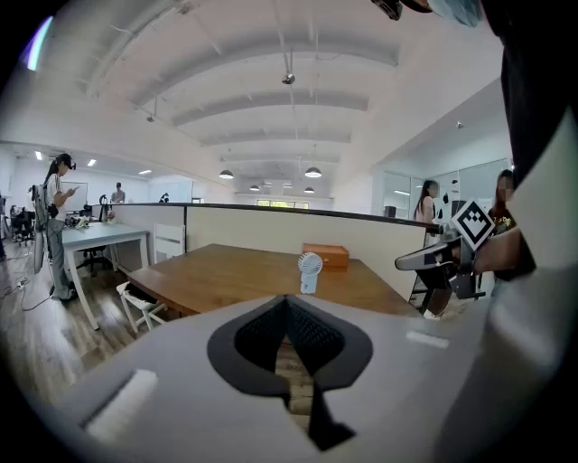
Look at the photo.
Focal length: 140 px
Query: Depth estimate for the spot at [213, 140], please.
Result: 4.01 m
Query: Depth estimate for the fan, please.
Result: 0.41 m
